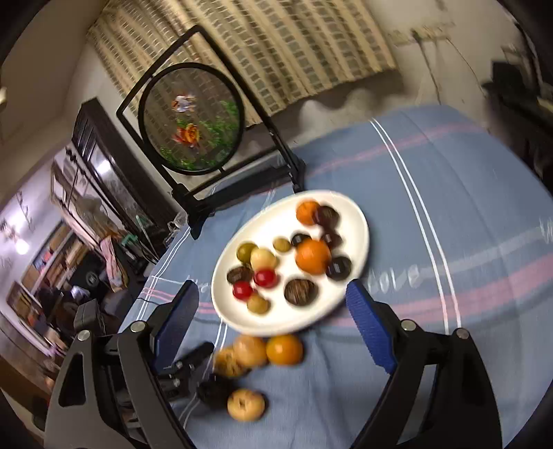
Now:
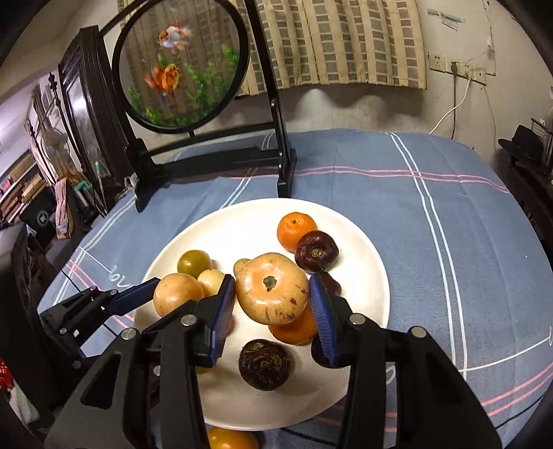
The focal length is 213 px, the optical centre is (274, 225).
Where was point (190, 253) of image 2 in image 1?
[243, 245]
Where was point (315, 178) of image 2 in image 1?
[319, 176]
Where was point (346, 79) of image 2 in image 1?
[329, 84]
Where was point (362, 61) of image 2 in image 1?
[337, 63]
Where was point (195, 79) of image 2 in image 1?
[211, 130]
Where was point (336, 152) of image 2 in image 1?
[331, 151]
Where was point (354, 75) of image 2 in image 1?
[334, 78]
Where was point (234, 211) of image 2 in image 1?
[269, 213]
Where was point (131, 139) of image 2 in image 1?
[174, 185]
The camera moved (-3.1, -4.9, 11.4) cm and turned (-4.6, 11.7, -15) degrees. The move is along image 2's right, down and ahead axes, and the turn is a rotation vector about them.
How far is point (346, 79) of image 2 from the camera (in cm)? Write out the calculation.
Match in image 1: (329, 84)
Lens distortion: too large to triangulate
Depth by eye ≈ 64.8 cm
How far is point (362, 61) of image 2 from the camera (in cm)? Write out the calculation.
Match in image 1: (337, 63)
Lens distortion: too large to triangulate
Depth by eye ≈ 56.9 cm
